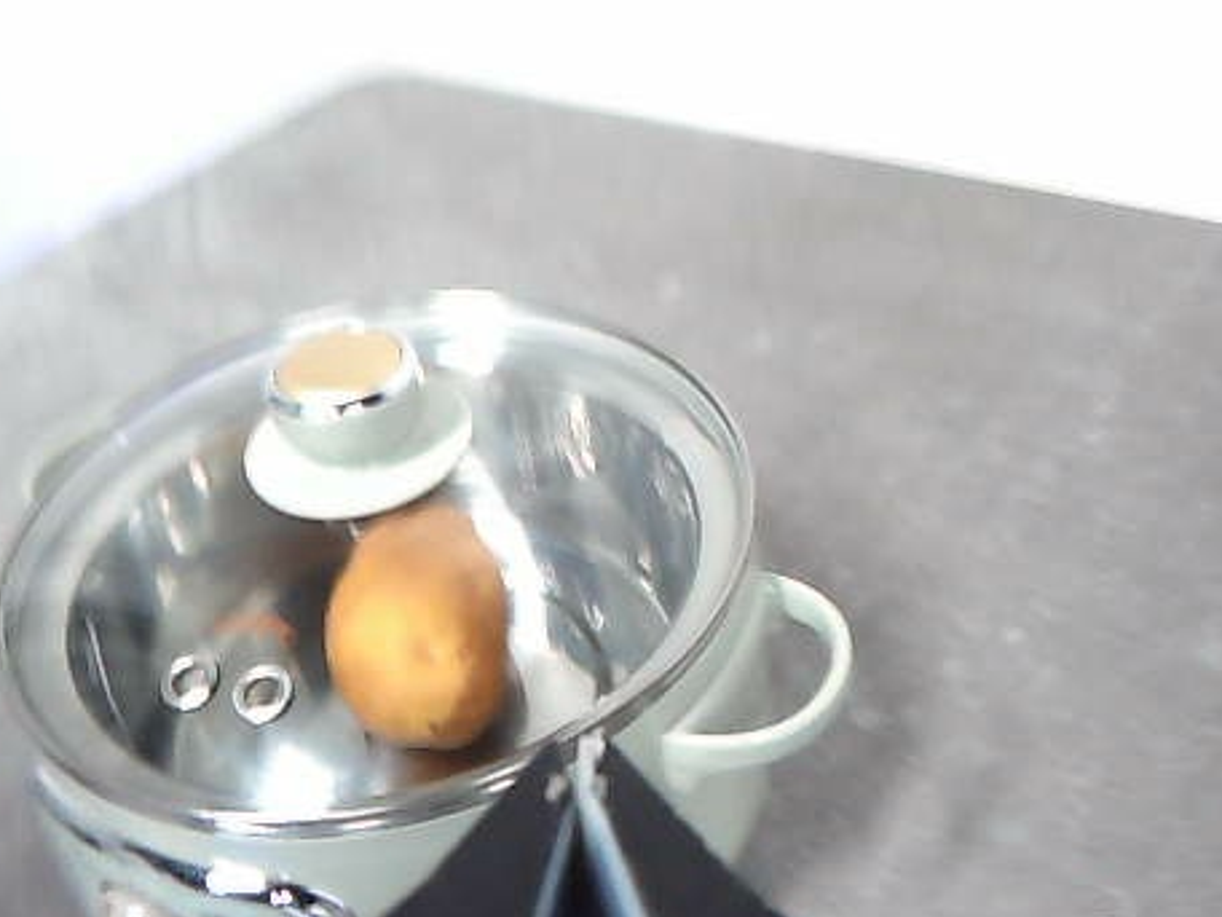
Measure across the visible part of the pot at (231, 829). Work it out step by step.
Real size: about 21.7 cm
Edge pixels: (32, 732), (751, 516)
Size in the image = sqrt((751 - 32)^2 + (732 - 516)^2) = 751 px
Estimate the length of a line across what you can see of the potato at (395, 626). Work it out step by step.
Real size: about 6.0 cm
Edge pixels: (325, 626), (505, 626)
Size in the image = 505 - 325 = 180 px
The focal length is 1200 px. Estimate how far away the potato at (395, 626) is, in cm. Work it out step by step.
Distance = focal length * real size / size in the image = 1200 * 6.0 / 180 = 40.0 cm
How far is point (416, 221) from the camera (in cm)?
83.4
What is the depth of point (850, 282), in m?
0.712
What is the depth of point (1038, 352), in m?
0.641
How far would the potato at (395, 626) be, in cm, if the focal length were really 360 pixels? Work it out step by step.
Distance = focal length * real size / size in the image = 360 * 6.0 / 180 = 12.0 cm
